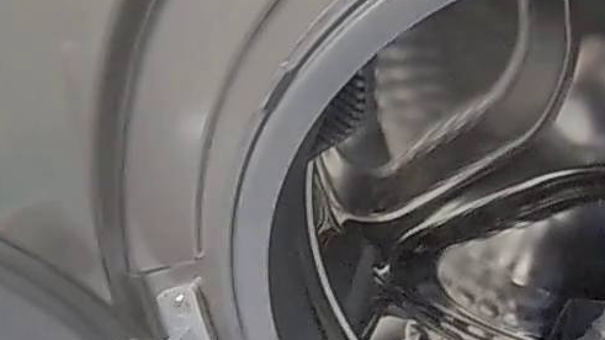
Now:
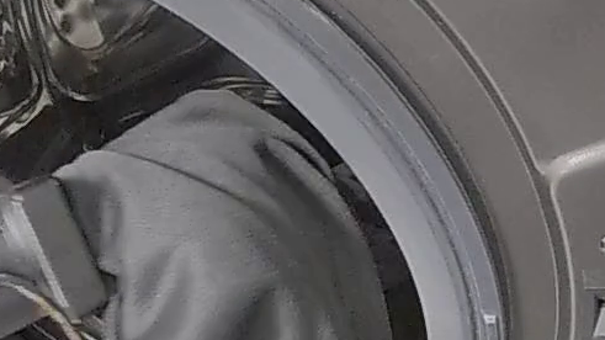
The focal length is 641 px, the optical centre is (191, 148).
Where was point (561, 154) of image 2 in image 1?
out of view
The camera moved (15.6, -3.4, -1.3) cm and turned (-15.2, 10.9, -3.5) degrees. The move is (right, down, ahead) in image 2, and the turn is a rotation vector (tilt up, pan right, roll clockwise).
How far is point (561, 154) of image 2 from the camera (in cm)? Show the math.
Same point in image 1: out of view, so can't triangulate
Depth by eye ≈ 13.7 cm
